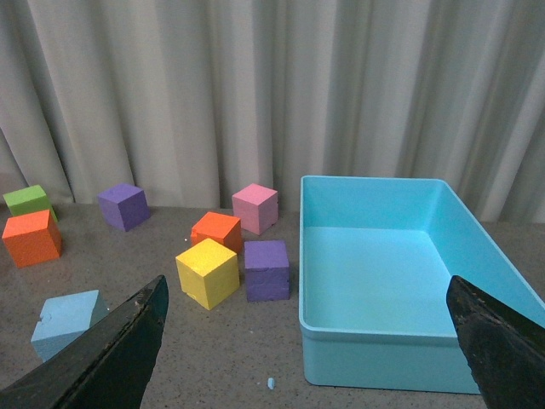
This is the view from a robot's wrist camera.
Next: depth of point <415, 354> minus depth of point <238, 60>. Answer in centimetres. -24.6
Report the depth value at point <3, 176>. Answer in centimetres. 67.8
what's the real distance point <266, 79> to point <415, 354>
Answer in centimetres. 46.3
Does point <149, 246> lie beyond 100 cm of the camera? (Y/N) N
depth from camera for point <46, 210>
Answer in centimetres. 56.6
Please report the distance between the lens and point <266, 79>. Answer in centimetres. 57.3
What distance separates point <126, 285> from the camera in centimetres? 49.9
